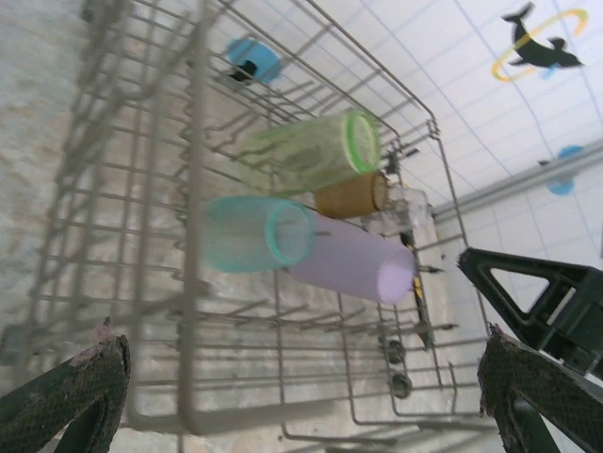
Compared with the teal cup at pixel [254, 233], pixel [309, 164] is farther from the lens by 60 millimetres.
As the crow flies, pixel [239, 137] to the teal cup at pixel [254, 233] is 241 millimetres.
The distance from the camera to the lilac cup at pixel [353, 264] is 378 millimetres.
